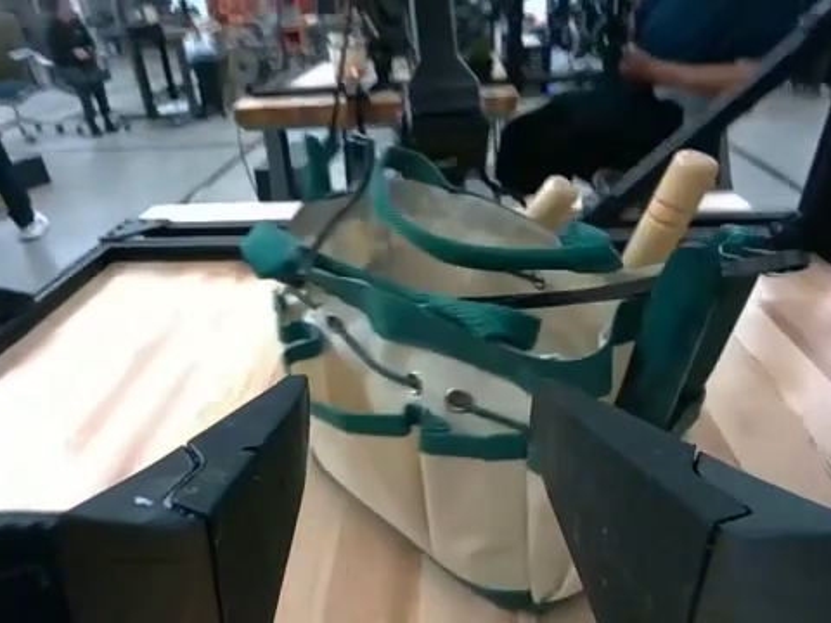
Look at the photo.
**Question:** After a vertical flip of this frame, where would the round wooden tool handle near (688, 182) appear: right or left?
**Answer:** Right

**Question:** If something struck the round wooden tool handle on its left as seen in the photo, would the round wooden tool handle move toward the edge or the middle of the frame?
**Answer:** The edge

